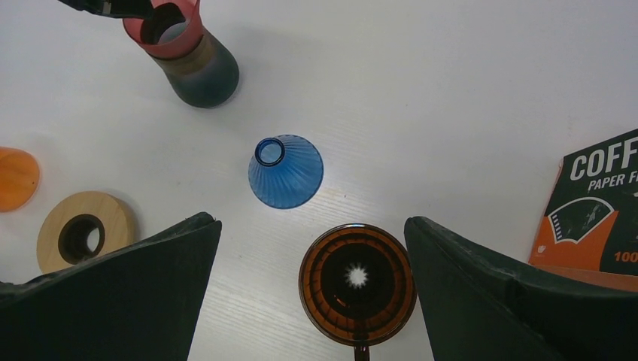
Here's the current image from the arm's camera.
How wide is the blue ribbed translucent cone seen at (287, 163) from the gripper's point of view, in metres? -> 0.093 m.
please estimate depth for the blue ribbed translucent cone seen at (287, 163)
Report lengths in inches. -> 14.3 in.
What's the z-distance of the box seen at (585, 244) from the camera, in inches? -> 11.1 in.
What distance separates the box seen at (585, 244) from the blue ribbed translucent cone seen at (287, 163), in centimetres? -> 29.1 cm.
